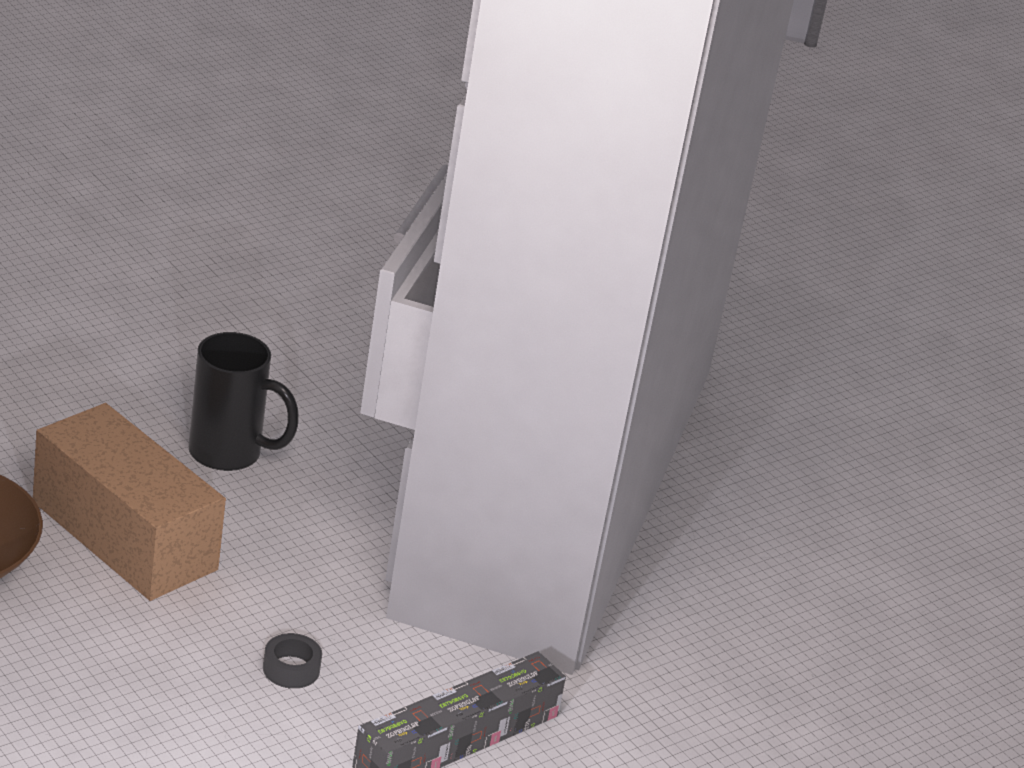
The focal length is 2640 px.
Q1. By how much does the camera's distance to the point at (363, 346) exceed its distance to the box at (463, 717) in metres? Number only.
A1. 0.49

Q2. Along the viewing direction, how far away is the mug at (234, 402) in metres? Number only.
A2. 2.33

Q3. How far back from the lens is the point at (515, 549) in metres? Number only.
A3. 2.15

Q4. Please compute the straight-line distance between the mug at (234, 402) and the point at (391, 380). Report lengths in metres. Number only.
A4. 0.24

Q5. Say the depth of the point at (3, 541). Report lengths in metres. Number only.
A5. 2.23

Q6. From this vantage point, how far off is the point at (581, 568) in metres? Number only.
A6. 2.14

